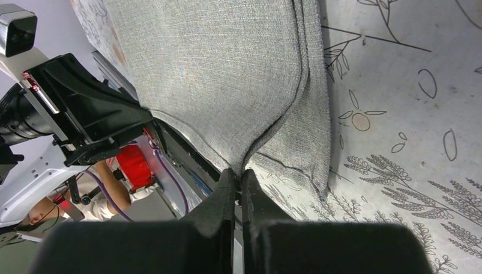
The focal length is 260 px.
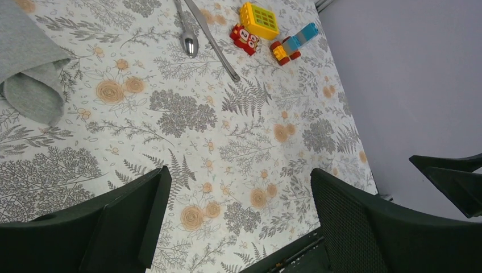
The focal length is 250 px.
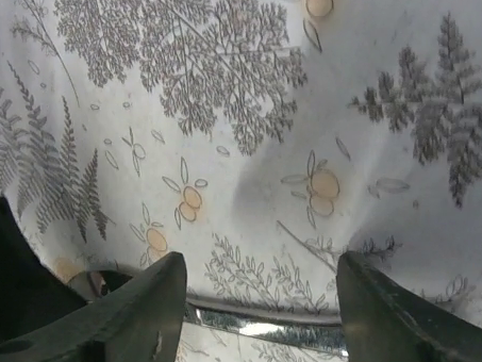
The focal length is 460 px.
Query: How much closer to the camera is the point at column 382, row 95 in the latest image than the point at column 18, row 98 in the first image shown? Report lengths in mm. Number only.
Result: 173
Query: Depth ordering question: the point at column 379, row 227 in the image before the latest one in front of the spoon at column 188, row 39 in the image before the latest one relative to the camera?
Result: yes
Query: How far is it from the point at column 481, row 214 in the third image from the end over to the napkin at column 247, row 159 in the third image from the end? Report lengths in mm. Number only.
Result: 101
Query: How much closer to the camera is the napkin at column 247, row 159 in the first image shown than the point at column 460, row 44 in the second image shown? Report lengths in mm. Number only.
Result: 500
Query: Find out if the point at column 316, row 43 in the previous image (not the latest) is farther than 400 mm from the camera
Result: yes
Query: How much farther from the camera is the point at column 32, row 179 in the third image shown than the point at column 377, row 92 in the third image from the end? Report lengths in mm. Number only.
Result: 154
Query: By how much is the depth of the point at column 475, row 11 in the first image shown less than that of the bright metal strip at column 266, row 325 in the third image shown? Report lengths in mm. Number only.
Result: 112
